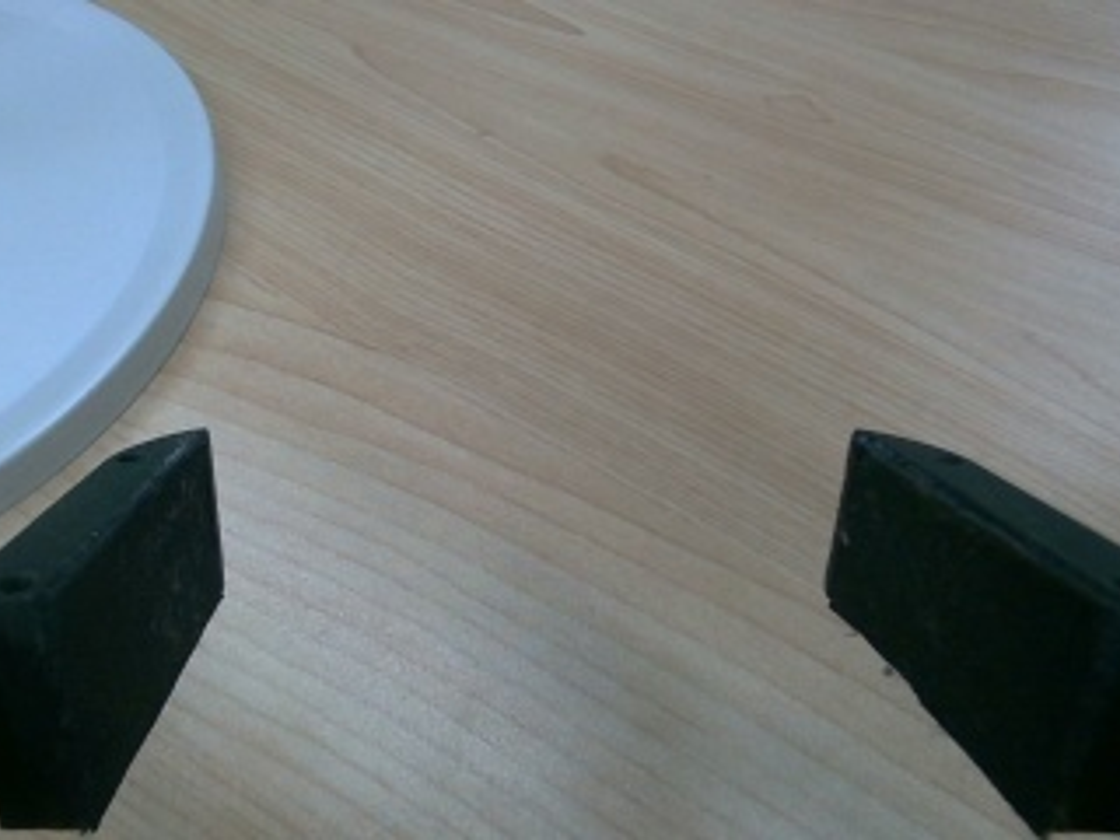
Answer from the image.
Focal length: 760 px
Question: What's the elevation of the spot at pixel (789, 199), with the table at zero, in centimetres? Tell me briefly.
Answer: Measured up from the table, the spot at pixel (789, 199) is at 0.0 cm.

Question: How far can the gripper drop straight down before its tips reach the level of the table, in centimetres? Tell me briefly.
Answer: The fingertips are 4.5 cm off the table.

